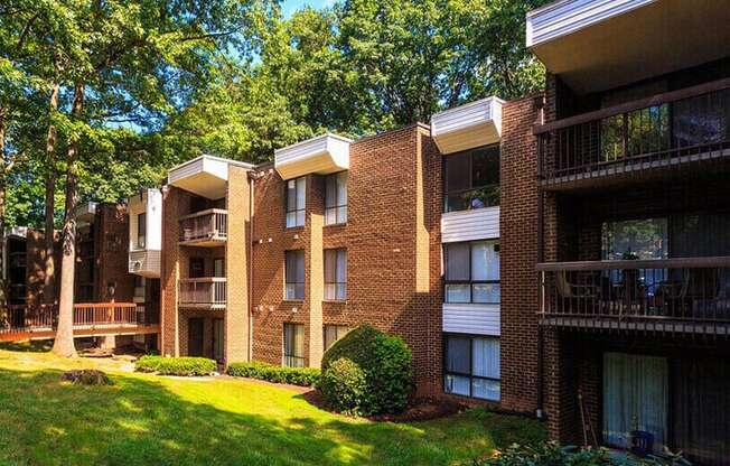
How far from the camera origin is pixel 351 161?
16984 millimetres

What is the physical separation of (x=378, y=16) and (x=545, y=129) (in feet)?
68.6

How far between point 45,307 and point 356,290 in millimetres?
15127

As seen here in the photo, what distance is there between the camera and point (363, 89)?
90.8 ft

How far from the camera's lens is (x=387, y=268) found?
1537 cm

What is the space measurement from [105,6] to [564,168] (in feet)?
53.1

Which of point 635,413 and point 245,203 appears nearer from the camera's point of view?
point 635,413

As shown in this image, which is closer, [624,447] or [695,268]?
[695,268]

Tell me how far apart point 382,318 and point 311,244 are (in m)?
4.04

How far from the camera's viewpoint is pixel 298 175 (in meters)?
18.4

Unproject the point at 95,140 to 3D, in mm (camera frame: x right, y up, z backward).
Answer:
(-9519, 3265, -17391)

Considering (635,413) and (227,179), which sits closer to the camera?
(635,413)

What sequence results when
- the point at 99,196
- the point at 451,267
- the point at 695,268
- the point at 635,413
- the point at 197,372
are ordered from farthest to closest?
the point at 99,196
the point at 197,372
the point at 451,267
the point at 635,413
the point at 695,268

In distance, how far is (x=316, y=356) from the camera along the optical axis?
17.3m

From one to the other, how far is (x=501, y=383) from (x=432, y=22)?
65.5ft

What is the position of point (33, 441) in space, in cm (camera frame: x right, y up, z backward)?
(-526, -331, -779)

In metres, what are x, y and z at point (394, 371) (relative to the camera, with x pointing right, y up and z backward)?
(0.79, -3.68, -13.09)

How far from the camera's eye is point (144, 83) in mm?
18016

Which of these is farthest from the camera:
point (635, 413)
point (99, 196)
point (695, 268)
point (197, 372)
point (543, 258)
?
point (99, 196)

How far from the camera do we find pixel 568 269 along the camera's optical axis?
29.5 ft

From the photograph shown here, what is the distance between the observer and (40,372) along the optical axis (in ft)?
41.9

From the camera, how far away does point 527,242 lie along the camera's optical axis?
12.4 metres

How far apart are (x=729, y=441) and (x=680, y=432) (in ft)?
2.49
